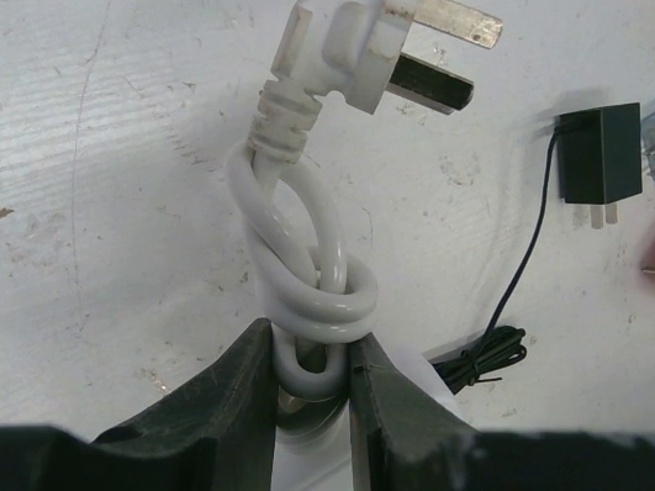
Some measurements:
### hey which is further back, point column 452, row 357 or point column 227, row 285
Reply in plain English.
Point column 452, row 357, it's more distant.

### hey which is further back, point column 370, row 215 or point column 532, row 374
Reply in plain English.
Point column 532, row 374, it's more distant.

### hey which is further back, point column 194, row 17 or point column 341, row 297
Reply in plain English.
Point column 194, row 17, it's more distant.

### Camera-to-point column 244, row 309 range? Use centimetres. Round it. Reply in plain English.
Close to 24 cm.

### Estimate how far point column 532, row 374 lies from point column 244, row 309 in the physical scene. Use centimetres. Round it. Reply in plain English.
Somewhere around 18 cm.

